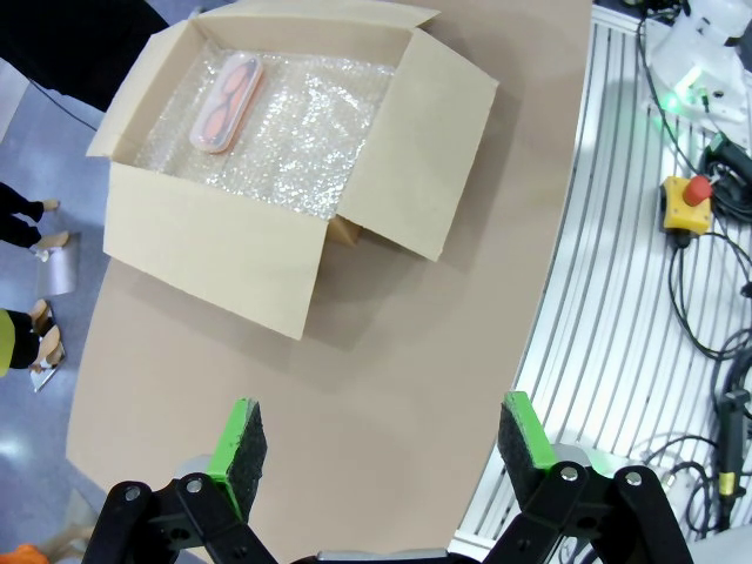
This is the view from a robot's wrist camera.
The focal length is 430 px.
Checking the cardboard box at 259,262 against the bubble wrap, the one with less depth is the cardboard box.
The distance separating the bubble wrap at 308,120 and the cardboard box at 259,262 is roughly 0.222 meters.
